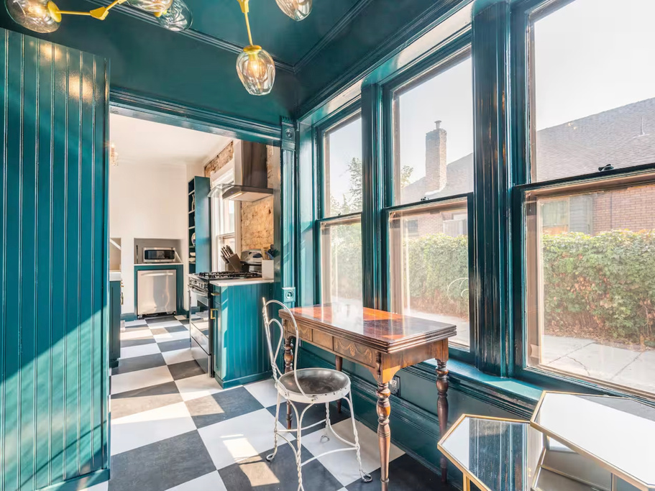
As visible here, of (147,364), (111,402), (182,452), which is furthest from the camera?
(147,364)

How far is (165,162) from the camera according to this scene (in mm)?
6326

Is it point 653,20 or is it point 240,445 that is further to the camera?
point 240,445

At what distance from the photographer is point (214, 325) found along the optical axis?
3.28 meters

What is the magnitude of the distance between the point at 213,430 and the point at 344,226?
181cm

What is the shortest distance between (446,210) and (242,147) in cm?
267

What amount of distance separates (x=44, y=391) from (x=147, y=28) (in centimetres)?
233

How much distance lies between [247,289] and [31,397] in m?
1.70

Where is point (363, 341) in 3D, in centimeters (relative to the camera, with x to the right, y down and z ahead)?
(17, 45, 154)

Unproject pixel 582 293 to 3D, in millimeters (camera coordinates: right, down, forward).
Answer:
(1107, 209, 1385)

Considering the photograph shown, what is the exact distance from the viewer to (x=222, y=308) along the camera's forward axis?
10.2 feet

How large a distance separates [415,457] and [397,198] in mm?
1649

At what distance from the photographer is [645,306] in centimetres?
120

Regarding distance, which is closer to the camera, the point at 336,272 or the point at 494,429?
the point at 494,429

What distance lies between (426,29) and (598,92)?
3.05ft

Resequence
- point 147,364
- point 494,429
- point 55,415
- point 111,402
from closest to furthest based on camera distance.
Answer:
point 494,429
point 55,415
point 111,402
point 147,364

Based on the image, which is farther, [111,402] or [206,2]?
[111,402]

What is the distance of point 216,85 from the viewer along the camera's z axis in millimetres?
2673

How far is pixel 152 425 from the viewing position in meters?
2.46

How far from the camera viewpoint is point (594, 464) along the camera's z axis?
2.84 ft

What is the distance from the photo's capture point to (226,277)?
3.68 metres

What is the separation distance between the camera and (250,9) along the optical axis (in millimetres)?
2294

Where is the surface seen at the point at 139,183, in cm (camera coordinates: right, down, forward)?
(-347, -115, 636)
